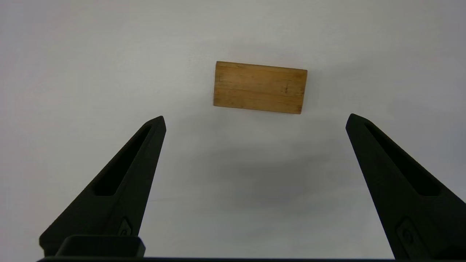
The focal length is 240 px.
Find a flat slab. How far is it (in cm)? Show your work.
Location: (260, 87)
Edges: (214, 83), (304, 92)
Size in pixels = √((304 − 214)² + (92 − 83)²) = 90 px
Actual size ≈ 6.6 cm
Depth = focal length × actual size ÷ size in pixels = 240 × 6.6 ÷ 90 = 17.6 cm
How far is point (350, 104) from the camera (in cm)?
19.0
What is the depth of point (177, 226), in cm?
20.9
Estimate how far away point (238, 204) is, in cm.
20.5
